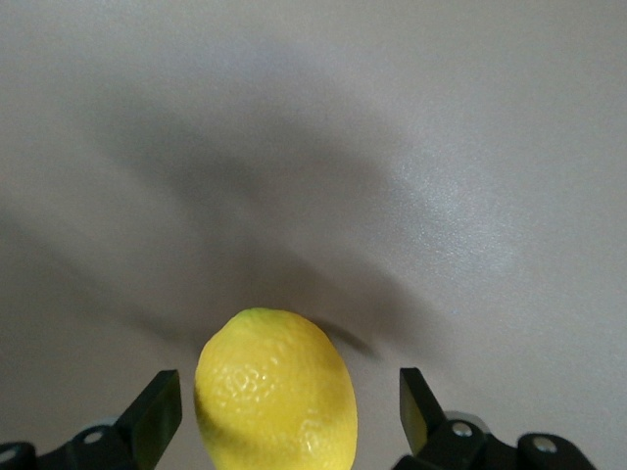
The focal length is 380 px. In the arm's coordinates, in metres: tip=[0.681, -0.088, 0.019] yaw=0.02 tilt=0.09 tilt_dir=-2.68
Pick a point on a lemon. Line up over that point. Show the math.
Lemon: at (275, 396)
Going straight down, the gripper lands at: (290, 374)
Error right in the image ≈ 0.000 m
Error up in the image ≈ 0.013 m, ignoring height (the point only appears below the landing spot because of the viewpoint)
Image right, in the arm's axes = (cos(yaw), sin(yaw)) = (cos(0.02), sin(0.02)) = (1.000, 0.020)
Image up, in the arm's axes = (-sin(yaw), cos(yaw)) = (-0.020, 1.000)
Move = error right × image right + error up × image up = 0.000 × (1.000, 0.020) + 0.013 × (-0.020, 1.000) = (0.000, 0.013) m
Goal = tip + move = (0.681, -0.088) + (0.000, 0.013) = (0.681, -0.075) m
Length of the move = √(0.000² + 0.013²) = 0.013 m
Lined up to begin with (within 0.02 m)? 0.013 < 0.02, so yes
